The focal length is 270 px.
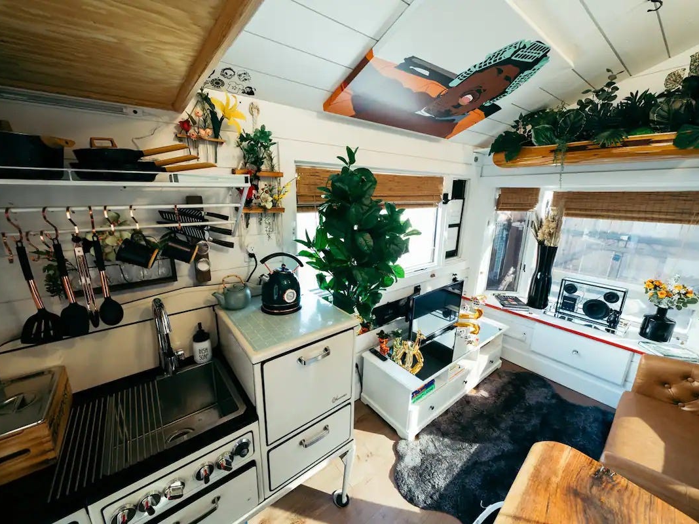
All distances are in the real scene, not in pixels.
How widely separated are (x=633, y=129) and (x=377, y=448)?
9.28ft

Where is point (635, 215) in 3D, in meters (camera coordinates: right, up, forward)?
(2.44, 0.40, 2.35)

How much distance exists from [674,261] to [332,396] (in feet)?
10.2

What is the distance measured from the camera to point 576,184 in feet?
8.11

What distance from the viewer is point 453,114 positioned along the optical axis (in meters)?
1.99

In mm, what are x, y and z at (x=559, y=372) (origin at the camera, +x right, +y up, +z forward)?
(1986, -1044, 2592)

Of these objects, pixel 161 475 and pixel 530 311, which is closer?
pixel 161 475

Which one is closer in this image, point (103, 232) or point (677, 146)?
point (103, 232)

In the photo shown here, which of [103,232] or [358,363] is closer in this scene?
[103,232]

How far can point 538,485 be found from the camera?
3.40ft

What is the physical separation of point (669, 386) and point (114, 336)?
3.17 meters

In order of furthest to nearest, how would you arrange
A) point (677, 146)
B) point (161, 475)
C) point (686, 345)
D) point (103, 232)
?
1. point (686, 345)
2. point (677, 146)
3. point (103, 232)
4. point (161, 475)

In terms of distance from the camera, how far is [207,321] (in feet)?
4.57

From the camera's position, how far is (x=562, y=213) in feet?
8.86

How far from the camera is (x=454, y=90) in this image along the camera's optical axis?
1.74 meters

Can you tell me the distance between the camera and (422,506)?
1.54 m

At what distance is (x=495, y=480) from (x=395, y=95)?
2.46 meters

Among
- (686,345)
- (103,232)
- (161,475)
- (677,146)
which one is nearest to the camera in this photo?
(161,475)

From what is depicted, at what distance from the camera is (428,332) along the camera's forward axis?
2346 millimetres

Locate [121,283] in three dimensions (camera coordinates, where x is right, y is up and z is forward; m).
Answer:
(-1.02, -0.10, 1.17)

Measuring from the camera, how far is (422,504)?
155 centimetres

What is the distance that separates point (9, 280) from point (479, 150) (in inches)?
136

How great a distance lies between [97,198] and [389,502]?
7.02 feet
